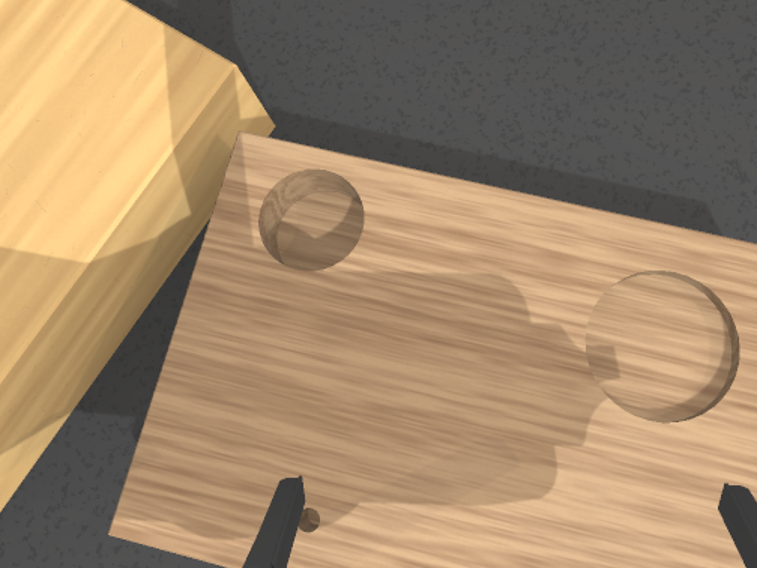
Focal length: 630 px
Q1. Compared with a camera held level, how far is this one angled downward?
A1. 76°.

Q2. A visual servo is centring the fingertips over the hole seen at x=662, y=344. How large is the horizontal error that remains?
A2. 5 centimetres.

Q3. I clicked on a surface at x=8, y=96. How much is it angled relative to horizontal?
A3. 0°.

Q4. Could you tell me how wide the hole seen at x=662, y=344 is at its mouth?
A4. 3 centimetres.

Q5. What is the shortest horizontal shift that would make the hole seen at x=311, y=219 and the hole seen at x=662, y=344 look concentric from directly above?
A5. 9 centimetres.

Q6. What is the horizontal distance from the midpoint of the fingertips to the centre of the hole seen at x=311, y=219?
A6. 7 centimetres.

